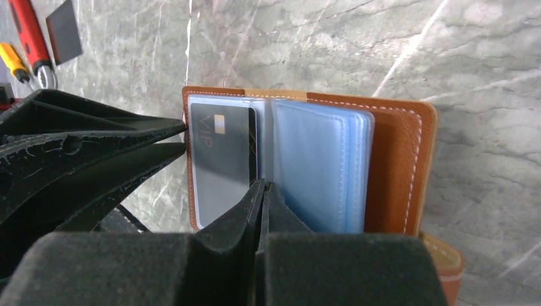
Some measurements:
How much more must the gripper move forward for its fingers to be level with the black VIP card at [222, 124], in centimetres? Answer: Counting only the direction the gripper points, the black VIP card at [222, 124] is ahead of the jaw tips by 3.2 centimetres.
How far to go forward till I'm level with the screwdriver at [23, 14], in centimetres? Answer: The remaining forward travel before the fingers are even with the screwdriver at [23, 14] is 25.5 centimetres.
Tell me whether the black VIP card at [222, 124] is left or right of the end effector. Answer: The black VIP card at [222, 124] lies to the gripper's left.
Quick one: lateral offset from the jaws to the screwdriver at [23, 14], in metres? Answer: The off-center distance of the screwdriver at [23, 14] from the gripper centerline is 0.298 metres left.
